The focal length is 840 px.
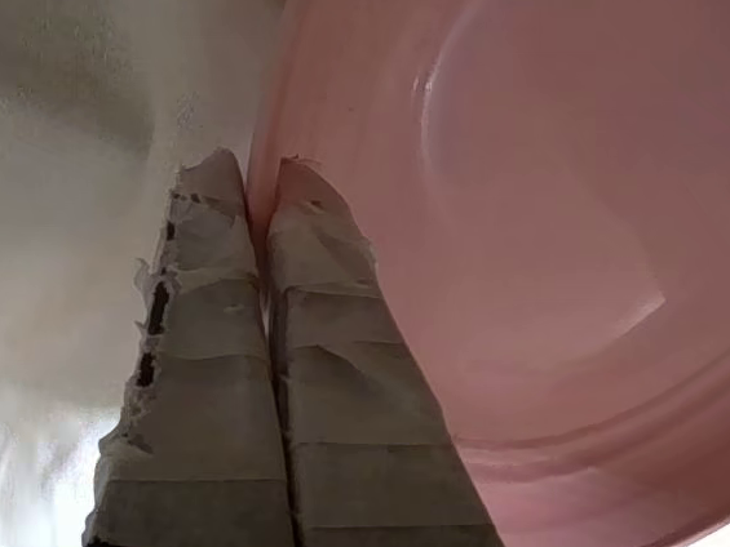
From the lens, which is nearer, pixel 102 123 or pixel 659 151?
pixel 102 123

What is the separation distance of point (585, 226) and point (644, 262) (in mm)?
21

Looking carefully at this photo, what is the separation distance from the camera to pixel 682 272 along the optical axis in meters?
0.23

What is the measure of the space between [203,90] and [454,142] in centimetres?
5.4

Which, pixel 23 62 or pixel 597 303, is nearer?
pixel 23 62

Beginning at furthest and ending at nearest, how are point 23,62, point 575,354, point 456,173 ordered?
point 575,354
point 456,173
point 23,62

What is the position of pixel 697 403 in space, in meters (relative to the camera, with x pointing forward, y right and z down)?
(0.231, 0.080, 0.032)

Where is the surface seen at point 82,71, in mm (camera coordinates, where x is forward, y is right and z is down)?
(161, -57, -41)

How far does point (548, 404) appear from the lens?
0.22 metres

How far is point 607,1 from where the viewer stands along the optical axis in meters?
0.18

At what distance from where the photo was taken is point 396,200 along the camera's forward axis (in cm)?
18.0

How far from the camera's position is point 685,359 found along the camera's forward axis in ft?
0.76

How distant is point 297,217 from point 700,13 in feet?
0.38

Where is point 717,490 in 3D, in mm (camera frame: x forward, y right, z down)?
(224, 82, 52)

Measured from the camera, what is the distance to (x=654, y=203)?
0.21 metres

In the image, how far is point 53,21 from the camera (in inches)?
6.07

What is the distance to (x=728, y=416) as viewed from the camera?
9.06 inches

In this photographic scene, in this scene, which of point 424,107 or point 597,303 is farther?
point 597,303

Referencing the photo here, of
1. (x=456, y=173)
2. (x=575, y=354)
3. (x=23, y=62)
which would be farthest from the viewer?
(x=575, y=354)

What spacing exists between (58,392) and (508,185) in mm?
134

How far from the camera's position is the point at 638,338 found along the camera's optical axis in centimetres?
22.9
